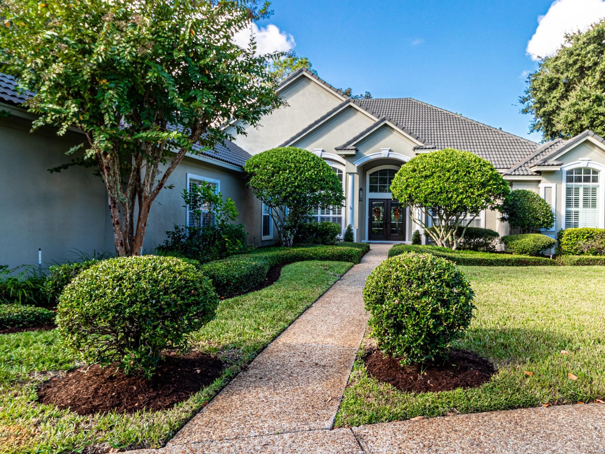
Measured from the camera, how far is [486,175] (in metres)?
11.2

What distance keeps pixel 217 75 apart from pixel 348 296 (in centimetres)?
456

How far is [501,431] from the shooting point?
248 cm

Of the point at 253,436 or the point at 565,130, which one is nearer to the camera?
the point at 253,436

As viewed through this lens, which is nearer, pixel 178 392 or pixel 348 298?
pixel 178 392

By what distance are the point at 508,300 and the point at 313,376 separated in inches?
177

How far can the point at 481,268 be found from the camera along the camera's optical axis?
10176mm

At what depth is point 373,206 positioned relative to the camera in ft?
54.6

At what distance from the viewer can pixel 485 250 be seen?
12724 millimetres

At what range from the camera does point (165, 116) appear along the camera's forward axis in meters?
7.19

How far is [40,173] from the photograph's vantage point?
25.2ft

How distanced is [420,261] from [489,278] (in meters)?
5.95

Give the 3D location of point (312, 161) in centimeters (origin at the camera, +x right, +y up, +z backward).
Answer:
(42, 219, -1233)

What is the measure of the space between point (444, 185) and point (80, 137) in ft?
31.3

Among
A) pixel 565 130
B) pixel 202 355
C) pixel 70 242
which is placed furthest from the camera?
pixel 565 130

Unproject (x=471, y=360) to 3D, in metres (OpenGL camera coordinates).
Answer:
(1.80, -1.41, -3.66)

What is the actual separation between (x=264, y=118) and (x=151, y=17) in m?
12.4

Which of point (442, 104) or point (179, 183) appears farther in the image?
point (442, 104)

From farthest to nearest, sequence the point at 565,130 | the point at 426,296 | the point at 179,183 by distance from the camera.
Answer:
the point at 565,130 → the point at 179,183 → the point at 426,296

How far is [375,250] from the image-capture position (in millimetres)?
13682

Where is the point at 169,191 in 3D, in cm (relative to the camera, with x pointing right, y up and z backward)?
(-343, 94, -1048)

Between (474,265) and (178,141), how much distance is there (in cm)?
890

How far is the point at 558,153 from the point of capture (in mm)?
13055
